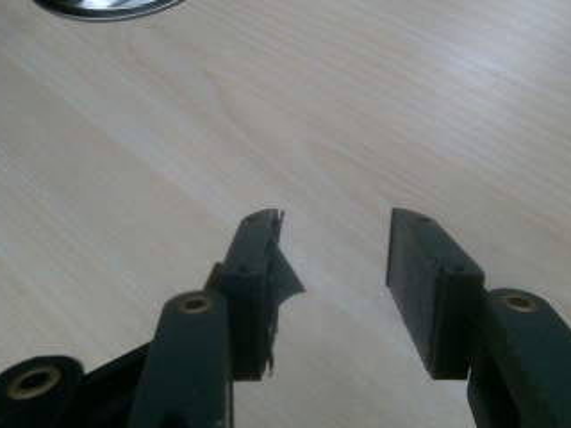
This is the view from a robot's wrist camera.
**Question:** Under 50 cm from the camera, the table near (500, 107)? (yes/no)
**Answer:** Yes

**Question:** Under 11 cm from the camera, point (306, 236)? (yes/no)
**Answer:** No

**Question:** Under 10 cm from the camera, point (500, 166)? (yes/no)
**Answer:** No

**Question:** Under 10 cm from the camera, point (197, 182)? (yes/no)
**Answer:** No

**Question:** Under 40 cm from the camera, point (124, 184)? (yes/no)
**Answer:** Yes

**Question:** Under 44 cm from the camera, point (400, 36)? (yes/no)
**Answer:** Yes

